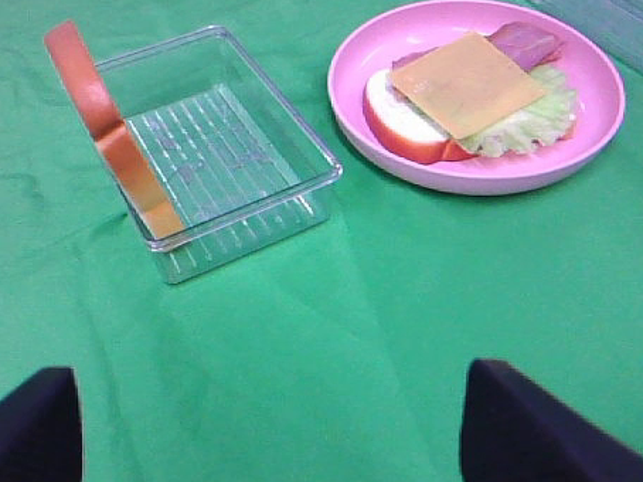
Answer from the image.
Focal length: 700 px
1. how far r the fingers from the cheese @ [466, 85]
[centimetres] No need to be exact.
44 centimetres
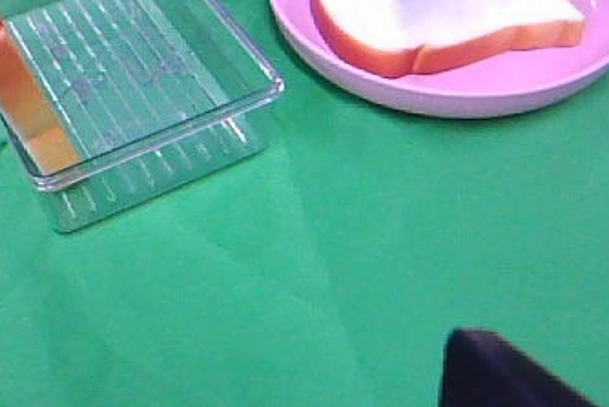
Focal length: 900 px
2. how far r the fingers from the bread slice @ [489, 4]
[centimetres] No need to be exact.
43 centimetres
